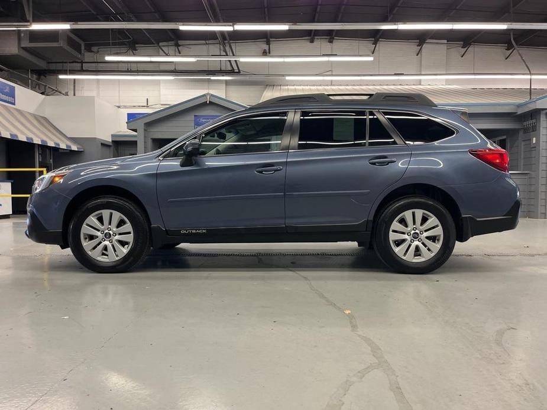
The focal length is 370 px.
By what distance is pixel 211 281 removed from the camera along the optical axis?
3.88 m

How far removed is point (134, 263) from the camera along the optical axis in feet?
13.4

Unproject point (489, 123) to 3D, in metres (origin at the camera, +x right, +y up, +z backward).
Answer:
(6.87, 2.61, -11.83)

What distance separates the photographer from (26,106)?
15.6 meters

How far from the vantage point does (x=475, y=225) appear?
3934 mm

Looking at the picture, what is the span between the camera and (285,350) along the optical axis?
2320 millimetres

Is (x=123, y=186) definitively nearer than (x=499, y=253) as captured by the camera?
Yes

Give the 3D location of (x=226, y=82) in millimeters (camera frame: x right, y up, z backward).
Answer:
(-2622, 6886, -20844)

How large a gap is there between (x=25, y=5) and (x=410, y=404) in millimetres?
18041

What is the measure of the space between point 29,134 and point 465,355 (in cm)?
1561

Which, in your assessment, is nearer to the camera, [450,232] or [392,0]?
[450,232]

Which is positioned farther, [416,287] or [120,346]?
[416,287]

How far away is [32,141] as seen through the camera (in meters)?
13.3

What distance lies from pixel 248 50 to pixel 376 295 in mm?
19684

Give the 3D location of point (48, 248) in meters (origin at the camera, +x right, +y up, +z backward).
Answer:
(-3.57, -0.69, -5.89)

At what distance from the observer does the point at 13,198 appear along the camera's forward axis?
1445 centimetres

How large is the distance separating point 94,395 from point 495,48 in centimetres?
2448

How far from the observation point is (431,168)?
12.8 ft

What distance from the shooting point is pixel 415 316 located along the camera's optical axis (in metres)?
2.88

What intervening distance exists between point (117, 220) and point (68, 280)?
799mm

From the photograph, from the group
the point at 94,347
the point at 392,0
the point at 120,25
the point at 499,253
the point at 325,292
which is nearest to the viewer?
the point at 94,347

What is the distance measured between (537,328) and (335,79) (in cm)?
1744

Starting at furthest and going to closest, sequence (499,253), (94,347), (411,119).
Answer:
(499,253), (411,119), (94,347)
